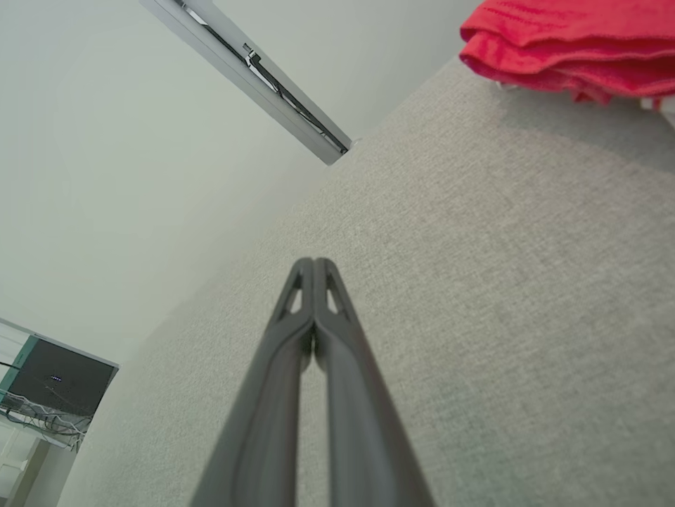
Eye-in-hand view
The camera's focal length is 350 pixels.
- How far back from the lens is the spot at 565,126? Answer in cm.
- ~17.7 cm.
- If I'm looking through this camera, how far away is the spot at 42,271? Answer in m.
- ~0.805 m.
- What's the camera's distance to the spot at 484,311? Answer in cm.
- ~15.6 cm.
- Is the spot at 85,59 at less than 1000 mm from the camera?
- Yes.
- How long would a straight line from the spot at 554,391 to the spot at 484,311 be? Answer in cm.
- ~4.1 cm.
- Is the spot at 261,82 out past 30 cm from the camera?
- Yes.
